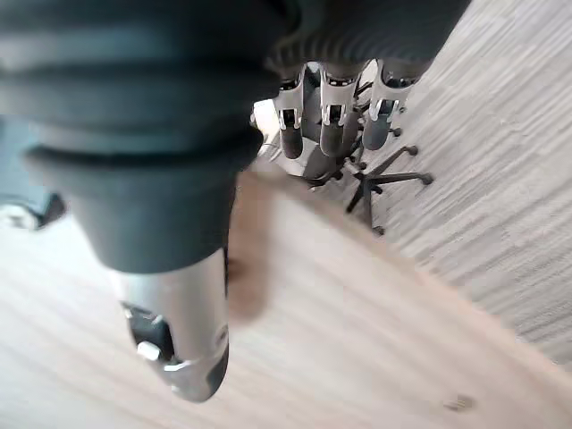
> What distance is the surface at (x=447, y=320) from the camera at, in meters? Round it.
0.12 meters.
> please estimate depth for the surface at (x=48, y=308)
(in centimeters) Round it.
13 centimeters.
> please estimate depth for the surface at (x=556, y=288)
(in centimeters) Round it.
76 centimeters.
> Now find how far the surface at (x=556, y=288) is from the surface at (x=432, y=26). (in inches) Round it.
41 inches.
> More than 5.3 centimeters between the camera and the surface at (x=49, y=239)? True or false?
True.
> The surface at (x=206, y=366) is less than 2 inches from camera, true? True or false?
False.
